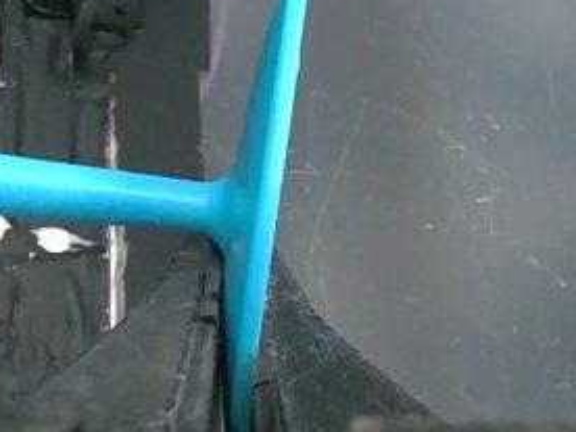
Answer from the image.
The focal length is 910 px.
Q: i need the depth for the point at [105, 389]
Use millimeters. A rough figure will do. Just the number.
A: 83
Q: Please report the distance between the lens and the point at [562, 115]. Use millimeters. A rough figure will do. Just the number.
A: 702
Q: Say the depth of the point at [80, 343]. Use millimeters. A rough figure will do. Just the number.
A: 451
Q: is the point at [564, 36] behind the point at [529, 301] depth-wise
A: yes
